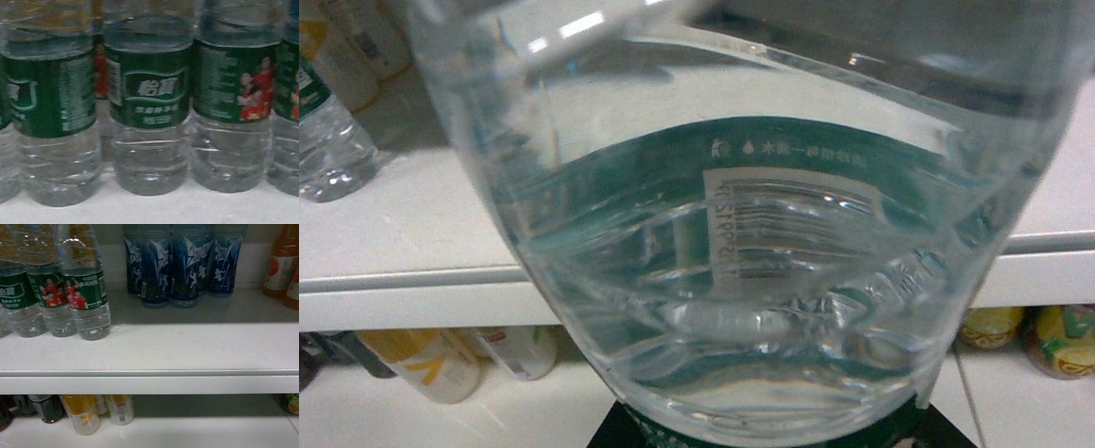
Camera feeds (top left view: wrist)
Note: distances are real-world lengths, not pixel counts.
What is the direct line distance between pixel (119, 59) and pixel (200, 118)? Tell me briefly.

Just about 7.5cm.

What is the direct line distance between pixel (57, 162) and pixel (136, 188)? Tell me briefly.

Just about 6.7cm.

What is the direct line distance between pixel (16, 124) and pixel (235, 118)? Tell me briefly.

Just about 15.5cm.

What's the camera's distance to pixel (235, 118)? Tell me briefly.

30.0cm, roughly.

